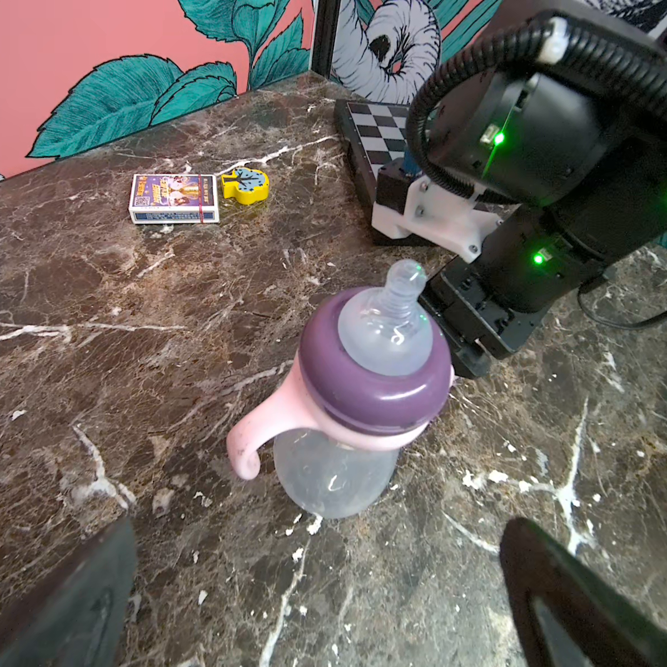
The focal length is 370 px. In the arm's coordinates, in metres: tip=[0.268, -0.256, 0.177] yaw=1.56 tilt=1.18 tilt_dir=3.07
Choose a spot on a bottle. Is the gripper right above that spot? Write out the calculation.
Bottle: pixel (361, 394)
Where the gripper would land: (277, 609)
Offset right in the image: about 0.020 m
Offset up in the image: about 0.049 m
Image right, in the arm's axes = (cos(yaw), sin(yaw)) = (cos(1.56), sin(1.56)) = (0.011, 1.000)
Image up, in the arm's axes = (-sin(yaw), cos(yaw)) = (-1.000, 0.011)
Move = offset right * image right + offset up * image up = 0.020 * (0.011, 1.000) + 0.049 * (-1.000, 0.011) = (-0.049, 0.021) m
Target = tip + move = (0.268, -0.256) + (-0.049, 0.021) = (0.219, -0.235) m
Length of the move = sqrt((-0.049)^2 + 0.021^2) = 0.053 m
Lined up (within 0.02 m)? 0.053 >= 0.02, so no
